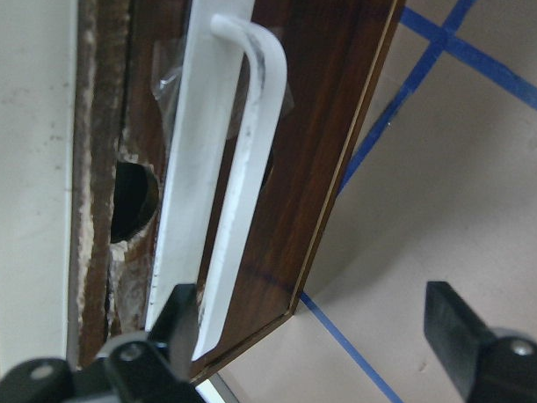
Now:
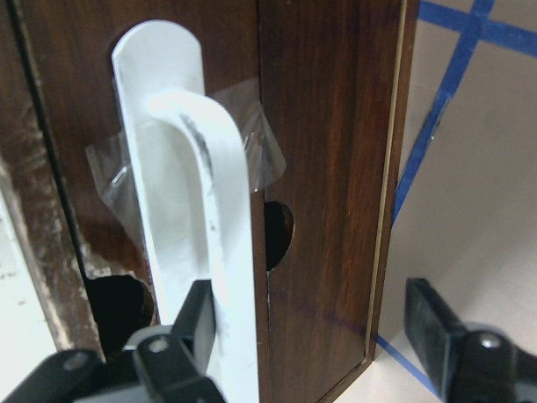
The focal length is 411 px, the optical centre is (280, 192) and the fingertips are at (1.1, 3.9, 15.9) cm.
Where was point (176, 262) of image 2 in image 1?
[190, 166]
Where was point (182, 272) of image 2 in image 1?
[191, 176]
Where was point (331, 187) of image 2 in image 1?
[306, 145]
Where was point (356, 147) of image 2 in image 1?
[332, 115]
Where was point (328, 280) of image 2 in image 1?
[281, 227]
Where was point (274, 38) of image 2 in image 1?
out of view
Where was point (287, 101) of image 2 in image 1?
[297, 57]
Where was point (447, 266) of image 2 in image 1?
[377, 233]
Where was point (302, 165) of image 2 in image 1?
[292, 117]
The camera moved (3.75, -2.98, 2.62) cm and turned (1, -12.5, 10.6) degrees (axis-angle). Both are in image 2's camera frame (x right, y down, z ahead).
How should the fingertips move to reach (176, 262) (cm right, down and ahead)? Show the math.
Match in image 1: (190, 166)
Lens distortion: small
With the camera's turn undone = (190, 166) rotated by (-1, 12.5, -10.6) degrees = (278, 182)
Shift in x = 278 - 176 = 102 px
Pixels from centre = 278 - 280 = -2 px
Depth = (focal length * move right - pixels from centre * move ahead) / shift = (411 * 3.75 - (-2) * 2.62) / 102 = (1541.25 - (-5.24)) / 102 = 1546.49 / 102 = 15.2 cm
Right of the camera = (x - centre x) * depth / focal length = (176 - 280) * 15.2 / 411 = -3.8 cm
Down from the camera = (y - centre y) * depth / focal length = (262 - 192) * 15.2 / 411 = 2.6 cm
Offset = (right, down, depth) - fingertips = (-3.8, 2.6, 15.2) - (1.1, 3.9, 15.9) = (-4.9, -1.3, -0.7) cm
Would the fingertips close on that exact spot? maybe
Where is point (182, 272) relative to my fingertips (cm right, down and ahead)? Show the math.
Match in image 1: (191, 176)
Lens distortion: small
With the camera's turn undone = (191, 176) rotated by (-1, 12.5, -10.6) degrees = (281, 192)
Shift in x = 281 - 182 = 99 px
Pixels from centre = 281 - 280 = 1 px
Depth = (focal length * move right - pixels from centre * move ahead) / shift = (411 * 3.75 - 1 * 2.62) / 99 = (1541.25 - 2.62) / 99 = 1538.63 / 99 = 15.5 cm
Right of the camera = (x - centre x) * depth / focal length = (182 - 280) * 15.5 / 411 = -3.7 cm
Down from the camera = (y - centre y) * depth / focal length = (272 - 192) * 15.5 / 411 = 3.0 cm
Offset = (right, down, depth) - fingertips = (-3.7, 3.0, 15.5) - (1.1, 3.9, 15.9) = (-4.8, -0.9, -0.4) cm
Would the fingertips close on that exact spot? maybe
